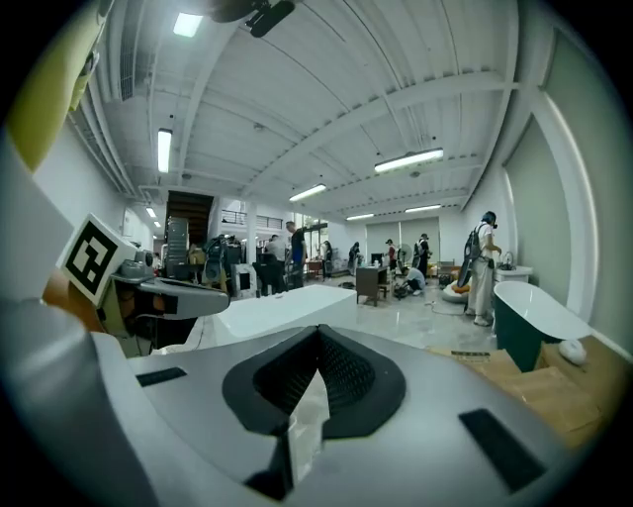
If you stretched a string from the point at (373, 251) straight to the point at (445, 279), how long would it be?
245 cm.

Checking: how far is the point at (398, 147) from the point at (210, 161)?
360 cm.

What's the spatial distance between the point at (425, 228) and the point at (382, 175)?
275 cm.

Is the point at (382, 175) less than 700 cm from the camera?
Yes.

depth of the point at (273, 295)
170 cm.

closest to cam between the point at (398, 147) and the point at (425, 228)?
The point at (398, 147).

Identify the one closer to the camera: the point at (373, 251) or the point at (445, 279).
The point at (445, 279).

